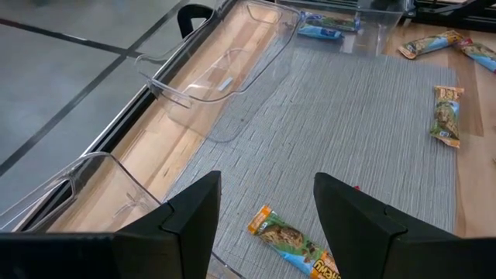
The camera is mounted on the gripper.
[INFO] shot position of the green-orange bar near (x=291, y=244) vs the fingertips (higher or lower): Lower.
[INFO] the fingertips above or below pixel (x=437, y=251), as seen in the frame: Above.
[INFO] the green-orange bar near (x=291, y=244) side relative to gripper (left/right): Right.
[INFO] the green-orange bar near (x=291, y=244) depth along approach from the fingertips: 139 mm.
